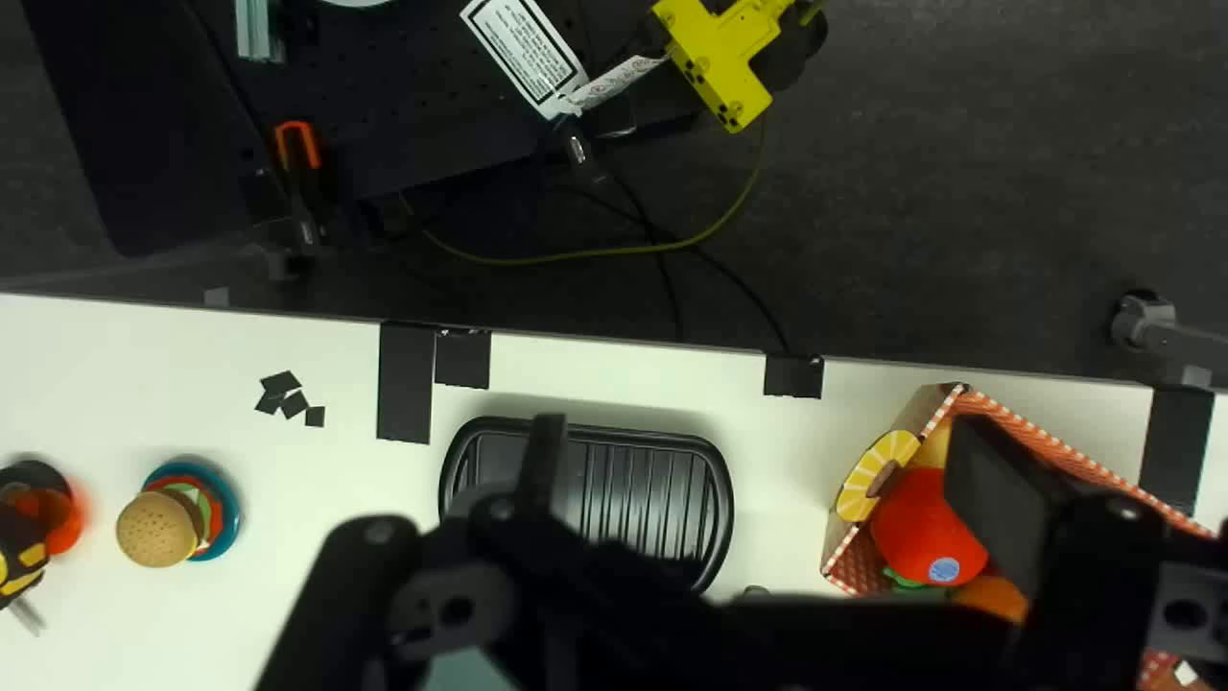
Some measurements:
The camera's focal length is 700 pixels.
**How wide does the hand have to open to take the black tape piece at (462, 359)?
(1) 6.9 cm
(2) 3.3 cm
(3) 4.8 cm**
(3)

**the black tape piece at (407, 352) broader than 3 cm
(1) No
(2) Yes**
(2)

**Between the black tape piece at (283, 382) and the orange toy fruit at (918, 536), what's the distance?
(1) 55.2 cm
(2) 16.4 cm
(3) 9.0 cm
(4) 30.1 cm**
(1)

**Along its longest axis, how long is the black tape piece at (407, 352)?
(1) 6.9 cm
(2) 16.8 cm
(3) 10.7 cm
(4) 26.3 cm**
(3)

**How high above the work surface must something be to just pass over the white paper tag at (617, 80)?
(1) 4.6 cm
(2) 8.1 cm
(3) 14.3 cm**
(2)

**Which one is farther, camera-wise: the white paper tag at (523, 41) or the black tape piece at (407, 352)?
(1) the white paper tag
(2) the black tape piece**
(2)

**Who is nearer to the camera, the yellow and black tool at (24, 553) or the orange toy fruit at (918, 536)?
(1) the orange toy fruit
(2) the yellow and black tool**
(1)

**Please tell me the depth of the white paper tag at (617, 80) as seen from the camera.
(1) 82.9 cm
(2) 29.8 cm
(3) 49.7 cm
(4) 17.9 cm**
(3)

